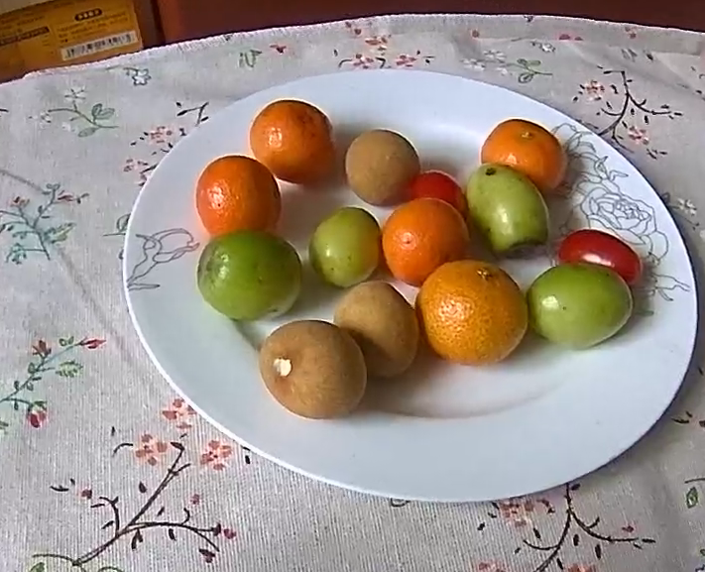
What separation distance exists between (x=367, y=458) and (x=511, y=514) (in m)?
0.05

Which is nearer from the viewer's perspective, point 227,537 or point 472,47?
point 227,537

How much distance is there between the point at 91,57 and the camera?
0.50 meters

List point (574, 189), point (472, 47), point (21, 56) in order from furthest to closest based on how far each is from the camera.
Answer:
point (21, 56) > point (472, 47) > point (574, 189)

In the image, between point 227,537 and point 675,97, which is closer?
point 227,537

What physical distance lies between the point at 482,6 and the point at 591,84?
0.240ft

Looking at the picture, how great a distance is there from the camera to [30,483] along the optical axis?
20.8cm

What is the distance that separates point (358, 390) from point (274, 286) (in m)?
0.05

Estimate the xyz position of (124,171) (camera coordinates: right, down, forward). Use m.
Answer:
(-0.096, -0.052, 0.309)

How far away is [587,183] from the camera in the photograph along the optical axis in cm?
29.4

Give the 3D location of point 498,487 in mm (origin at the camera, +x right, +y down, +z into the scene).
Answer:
(42, 55, 201)

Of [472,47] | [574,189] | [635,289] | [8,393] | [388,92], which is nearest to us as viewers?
[8,393]

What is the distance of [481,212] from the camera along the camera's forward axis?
262 mm

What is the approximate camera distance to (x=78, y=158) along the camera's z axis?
1.027ft

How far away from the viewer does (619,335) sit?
0.802 feet

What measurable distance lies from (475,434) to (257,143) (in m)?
0.14

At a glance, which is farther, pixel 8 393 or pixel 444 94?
pixel 444 94

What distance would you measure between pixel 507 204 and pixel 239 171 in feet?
0.31

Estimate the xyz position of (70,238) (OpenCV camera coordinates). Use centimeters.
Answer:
(-11.0, -2.2, 28.0)

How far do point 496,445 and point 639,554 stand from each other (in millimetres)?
56

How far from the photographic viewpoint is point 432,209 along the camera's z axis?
247 mm

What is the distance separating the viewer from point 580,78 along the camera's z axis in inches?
13.60

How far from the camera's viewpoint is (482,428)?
0.22 meters
